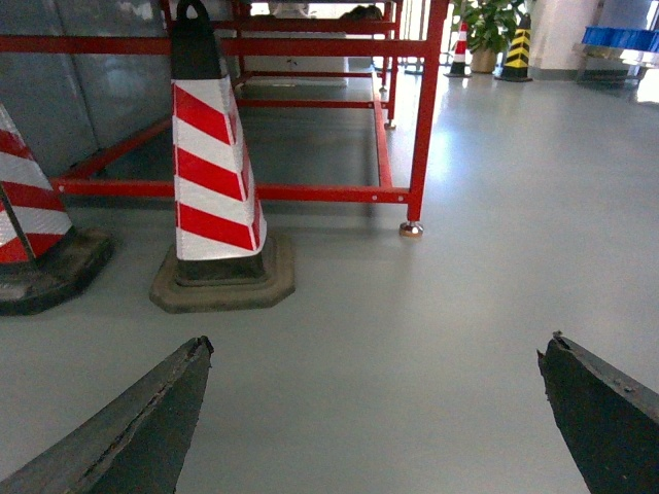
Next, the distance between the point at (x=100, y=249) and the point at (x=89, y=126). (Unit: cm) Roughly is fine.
~88 cm
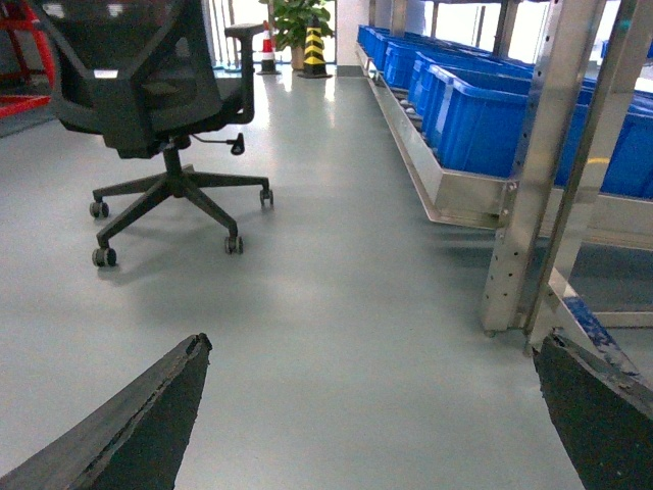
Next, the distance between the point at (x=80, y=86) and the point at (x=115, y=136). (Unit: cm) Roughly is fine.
~20 cm
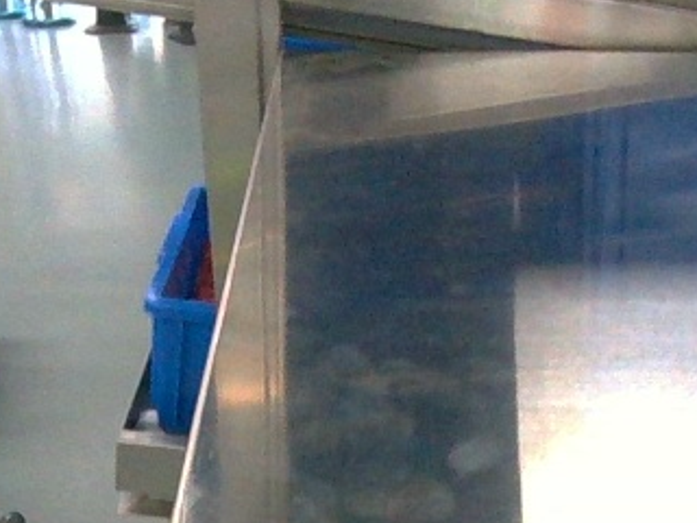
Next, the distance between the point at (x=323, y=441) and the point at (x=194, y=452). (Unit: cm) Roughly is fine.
~4 cm
